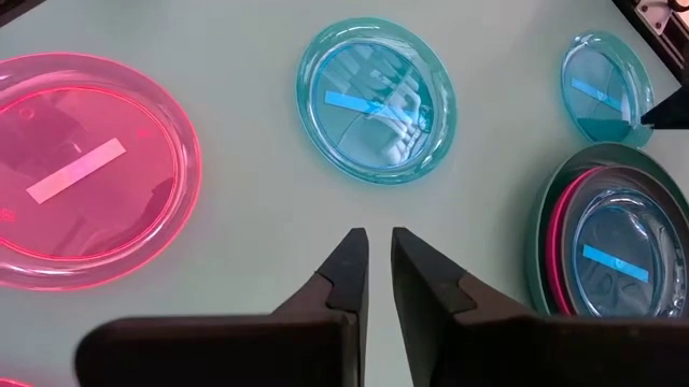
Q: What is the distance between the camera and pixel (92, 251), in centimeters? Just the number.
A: 24.4
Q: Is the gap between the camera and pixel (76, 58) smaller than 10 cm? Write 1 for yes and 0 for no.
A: 0
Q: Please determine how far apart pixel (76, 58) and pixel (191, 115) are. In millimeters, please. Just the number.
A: 86
